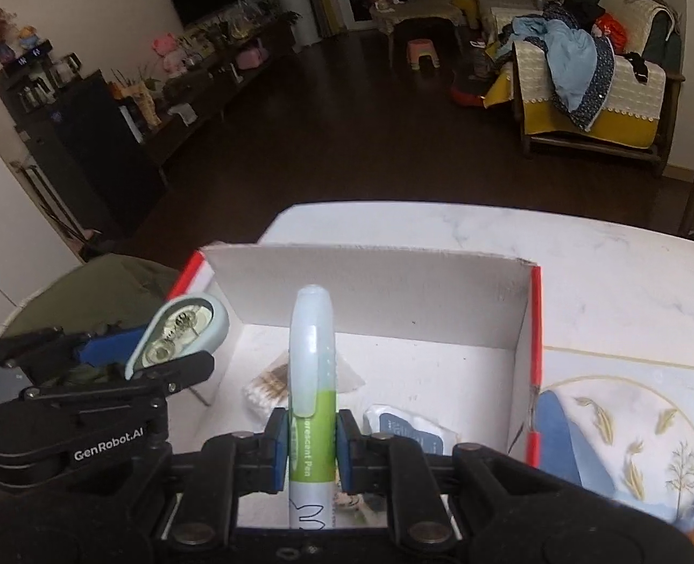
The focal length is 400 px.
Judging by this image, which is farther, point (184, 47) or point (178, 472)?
point (184, 47)

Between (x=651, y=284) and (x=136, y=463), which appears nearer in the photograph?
(x=136, y=463)

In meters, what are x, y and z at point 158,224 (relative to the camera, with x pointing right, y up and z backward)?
(-1.006, 0.333, -1.984)

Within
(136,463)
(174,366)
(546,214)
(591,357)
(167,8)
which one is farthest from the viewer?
(167,8)

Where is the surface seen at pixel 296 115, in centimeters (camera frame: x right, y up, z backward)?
(-32.1, 112.1, -251.6)

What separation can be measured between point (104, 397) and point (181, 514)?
4.61 inches

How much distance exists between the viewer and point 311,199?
5.899 ft

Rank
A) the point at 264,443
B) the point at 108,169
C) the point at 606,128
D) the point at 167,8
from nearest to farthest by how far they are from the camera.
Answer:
the point at 264,443 < the point at 606,128 < the point at 108,169 < the point at 167,8

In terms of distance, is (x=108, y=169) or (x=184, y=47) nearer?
(x=108, y=169)

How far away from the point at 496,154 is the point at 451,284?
1.731m

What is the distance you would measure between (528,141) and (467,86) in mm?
725

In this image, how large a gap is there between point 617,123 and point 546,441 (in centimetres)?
171.4

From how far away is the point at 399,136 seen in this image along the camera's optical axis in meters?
2.043

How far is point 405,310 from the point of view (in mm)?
330

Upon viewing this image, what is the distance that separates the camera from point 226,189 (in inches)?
80.32

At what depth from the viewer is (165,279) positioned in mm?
634

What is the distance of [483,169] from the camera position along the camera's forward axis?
66.93 inches

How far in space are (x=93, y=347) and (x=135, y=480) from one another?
0.172 meters

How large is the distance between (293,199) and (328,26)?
128.62 inches

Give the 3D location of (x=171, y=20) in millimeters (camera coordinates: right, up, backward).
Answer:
(-1281, 2084, -2401)

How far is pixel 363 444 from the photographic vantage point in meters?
0.101

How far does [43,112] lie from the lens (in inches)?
54.84

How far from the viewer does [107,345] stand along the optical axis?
0.206 metres
